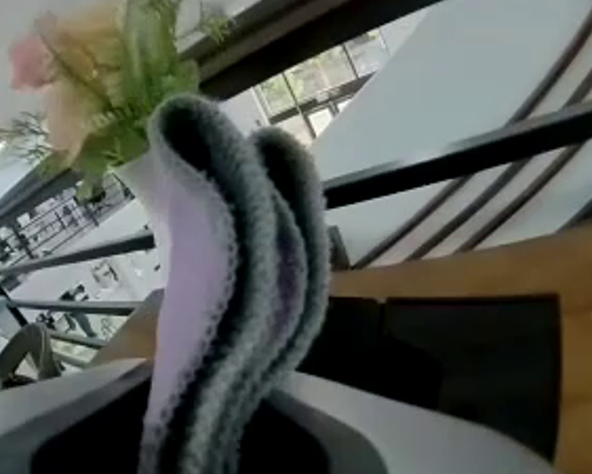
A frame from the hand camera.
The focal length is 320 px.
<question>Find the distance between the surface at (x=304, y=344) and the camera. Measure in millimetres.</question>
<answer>Roughly 87 millimetres.</answer>
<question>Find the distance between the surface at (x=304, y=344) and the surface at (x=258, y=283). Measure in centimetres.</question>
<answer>My estimate is 2.5 centimetres.</answer>
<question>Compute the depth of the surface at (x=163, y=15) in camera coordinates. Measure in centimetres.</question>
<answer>The depth is 13.8 centimetres.</answer>
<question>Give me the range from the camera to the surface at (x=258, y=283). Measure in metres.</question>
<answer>I'd say 0.075 metres.</answer>
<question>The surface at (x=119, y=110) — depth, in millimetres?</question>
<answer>It's roughly 143 millimetres from the lens.</answer>
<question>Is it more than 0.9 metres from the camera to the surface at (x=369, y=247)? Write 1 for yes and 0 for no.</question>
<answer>1</answer>
